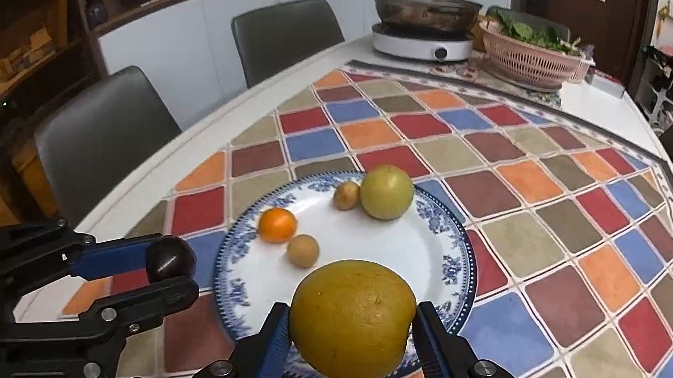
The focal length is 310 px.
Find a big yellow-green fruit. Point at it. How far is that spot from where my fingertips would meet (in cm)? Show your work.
Where the fingertips would meet: at (354, 311), depth ≈ 12.9 cm
Big yellow-green fruit: at (352, 312), depth ≈ 10.7 cm
Ahead = object depth - fingertip depth = 10.7 - 12.9 = -2.2 cm
Right of the fingertips ≈ -0.1 cm
Down from the fingertips ≈ -0.6 cm
Total distance = sqrt(ahead^2 + right^2 + down^2) = sqrt((-2.2)^2 + (-0.1)^2 + (-0.6)^2) = 2.3 cm
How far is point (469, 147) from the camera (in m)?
0.37
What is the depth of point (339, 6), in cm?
133.7
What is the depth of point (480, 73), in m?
0.57
